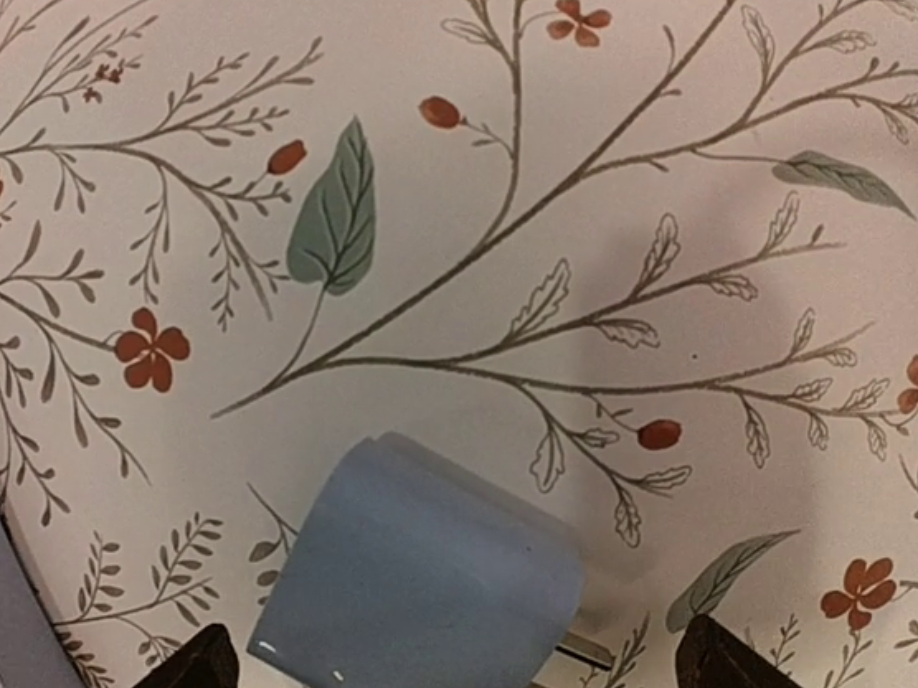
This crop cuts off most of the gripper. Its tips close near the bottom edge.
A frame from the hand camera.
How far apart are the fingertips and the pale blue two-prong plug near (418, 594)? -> 24 millimeters
